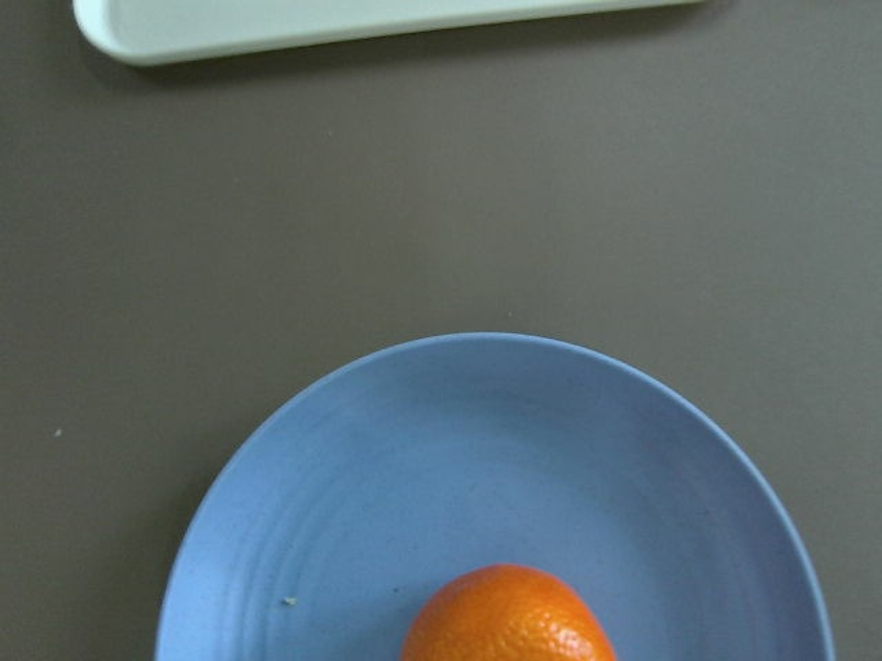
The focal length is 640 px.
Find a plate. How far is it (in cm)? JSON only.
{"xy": [448, 455], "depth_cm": 24.6}
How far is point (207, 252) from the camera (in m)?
0.276
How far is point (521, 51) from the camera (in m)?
0.283
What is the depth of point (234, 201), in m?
0.279
